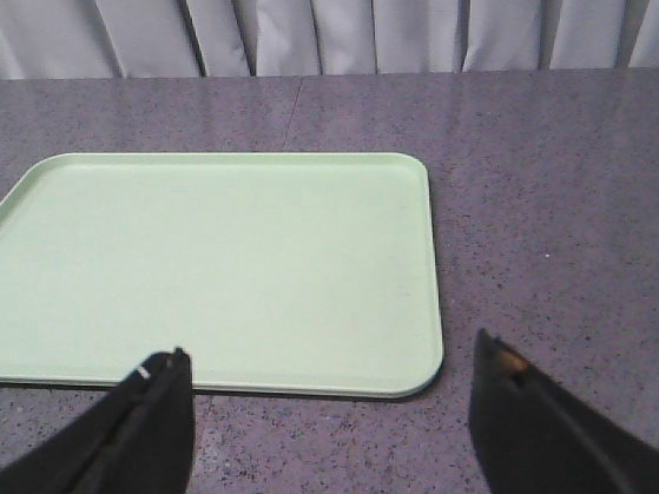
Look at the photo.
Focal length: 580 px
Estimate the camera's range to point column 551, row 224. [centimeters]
approx. 47.1 centimeters
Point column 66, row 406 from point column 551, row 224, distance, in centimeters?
approx. 37.5 centimeters
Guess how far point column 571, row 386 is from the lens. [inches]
approx. 14.0 inches
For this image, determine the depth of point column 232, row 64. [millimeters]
approx. 723 millimeters
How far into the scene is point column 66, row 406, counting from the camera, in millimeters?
approx. 360 millimeters
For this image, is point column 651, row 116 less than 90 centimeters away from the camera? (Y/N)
Y
